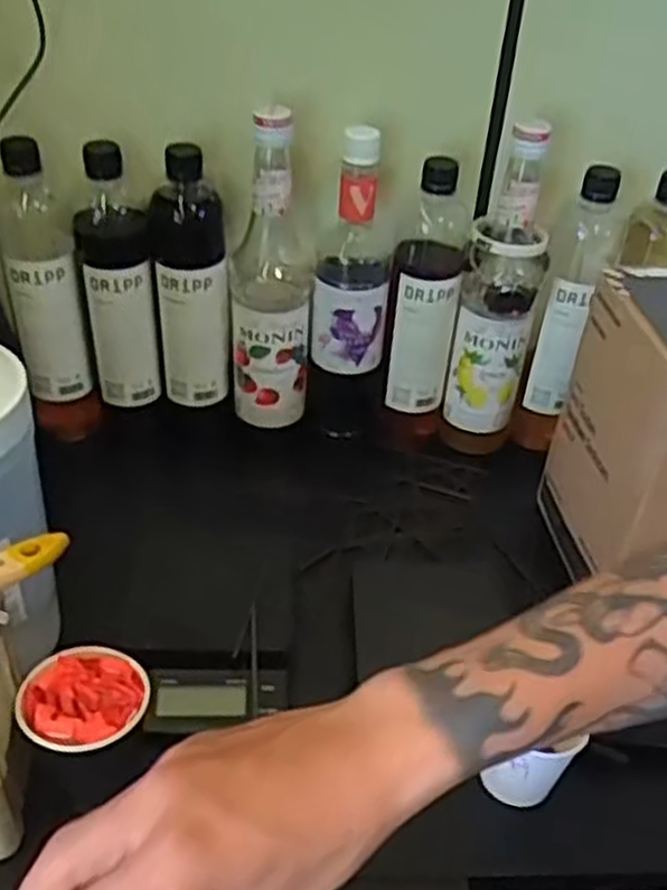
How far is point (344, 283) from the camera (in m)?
0.772
